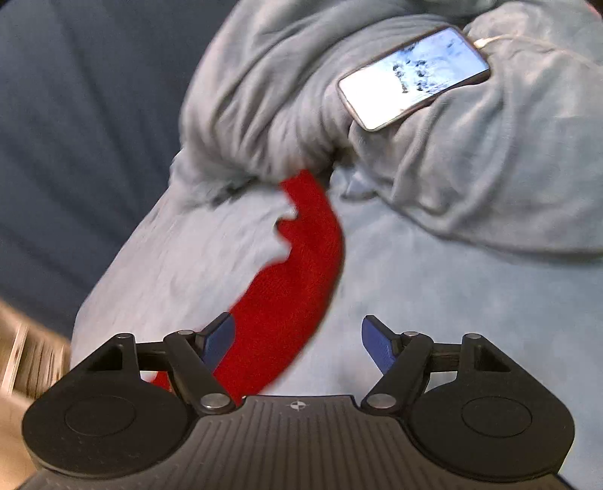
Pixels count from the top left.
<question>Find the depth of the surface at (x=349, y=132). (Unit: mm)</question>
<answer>296 mm</answer>
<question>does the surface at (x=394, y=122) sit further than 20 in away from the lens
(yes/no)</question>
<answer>no</answer>
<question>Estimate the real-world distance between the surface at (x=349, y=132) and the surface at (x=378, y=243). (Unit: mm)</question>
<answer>141 mm</answer>
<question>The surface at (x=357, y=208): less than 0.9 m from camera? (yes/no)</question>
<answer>yes</answer>
